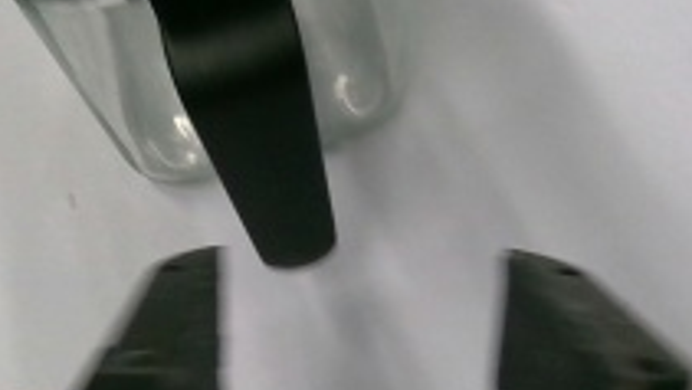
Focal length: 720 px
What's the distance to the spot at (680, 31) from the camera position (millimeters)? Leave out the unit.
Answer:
184
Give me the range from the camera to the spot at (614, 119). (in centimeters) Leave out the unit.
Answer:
17.4
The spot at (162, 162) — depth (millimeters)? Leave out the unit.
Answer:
172
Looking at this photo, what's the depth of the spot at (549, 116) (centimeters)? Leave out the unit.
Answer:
17.6
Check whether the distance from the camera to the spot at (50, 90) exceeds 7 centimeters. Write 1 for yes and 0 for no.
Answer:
1
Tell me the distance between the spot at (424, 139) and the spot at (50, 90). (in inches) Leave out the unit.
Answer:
3.9
